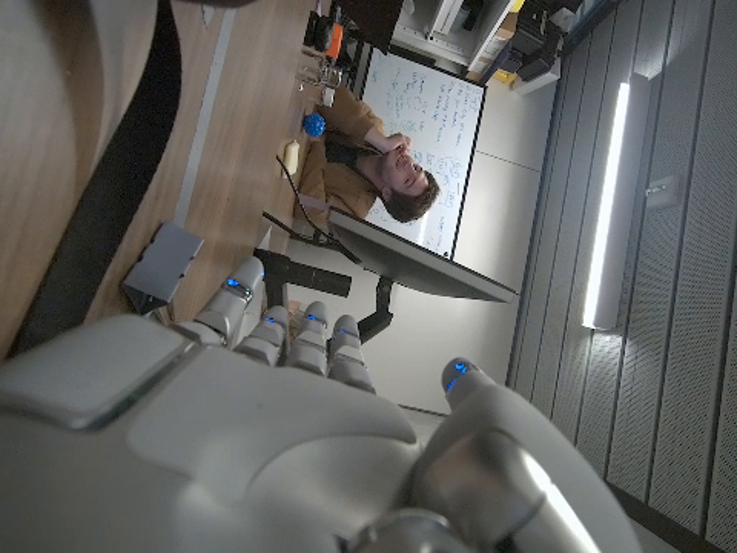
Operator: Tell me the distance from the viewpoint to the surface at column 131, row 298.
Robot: 0.18 meters
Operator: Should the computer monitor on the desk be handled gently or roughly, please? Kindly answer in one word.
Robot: Gently
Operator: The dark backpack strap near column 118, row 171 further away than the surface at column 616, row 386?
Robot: No
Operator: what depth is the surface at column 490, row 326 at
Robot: 2.39 meters
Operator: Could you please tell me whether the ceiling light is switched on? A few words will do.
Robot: Yes, it is on.
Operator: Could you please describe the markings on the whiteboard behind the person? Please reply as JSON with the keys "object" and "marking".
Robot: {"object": "whiteboard", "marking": "handwritten notes"}
